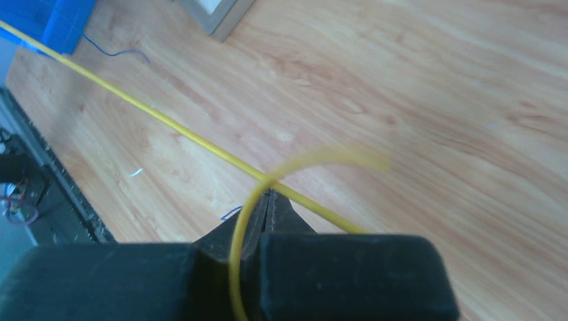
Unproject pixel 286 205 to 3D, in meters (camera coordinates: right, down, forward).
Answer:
(0.001, 0.017, 0.113)

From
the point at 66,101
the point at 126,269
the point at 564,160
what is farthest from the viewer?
the point at 66,101

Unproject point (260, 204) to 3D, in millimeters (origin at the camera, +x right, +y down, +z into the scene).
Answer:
(-9, 17, 114)

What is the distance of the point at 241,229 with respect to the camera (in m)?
0.087

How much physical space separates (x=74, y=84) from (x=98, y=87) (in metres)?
0.085

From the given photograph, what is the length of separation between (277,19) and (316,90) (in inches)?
4.33

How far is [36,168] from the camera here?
57.9 cm

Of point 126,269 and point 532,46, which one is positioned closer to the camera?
point 126,269

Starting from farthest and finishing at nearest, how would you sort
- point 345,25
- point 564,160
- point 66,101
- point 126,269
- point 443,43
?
point 66,101 → point 345,25 → point 443,43 → point 564,160 → point 126,269

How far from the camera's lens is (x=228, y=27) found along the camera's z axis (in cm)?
37.9

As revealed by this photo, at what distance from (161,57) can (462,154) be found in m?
0.427

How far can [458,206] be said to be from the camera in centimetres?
25.5

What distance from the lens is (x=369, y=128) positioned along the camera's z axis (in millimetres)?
295

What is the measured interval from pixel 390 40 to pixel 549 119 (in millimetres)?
150

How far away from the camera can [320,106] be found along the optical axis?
0.322 m

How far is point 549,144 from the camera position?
0.231 meters

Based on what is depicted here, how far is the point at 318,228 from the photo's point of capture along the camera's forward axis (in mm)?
310

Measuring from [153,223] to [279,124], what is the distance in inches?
9.60

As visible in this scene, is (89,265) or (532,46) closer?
(89,265)

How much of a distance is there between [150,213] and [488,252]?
414mm

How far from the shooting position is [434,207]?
0.263 meters

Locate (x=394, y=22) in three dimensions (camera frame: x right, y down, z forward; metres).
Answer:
(0.112, -0.140, 0.293)
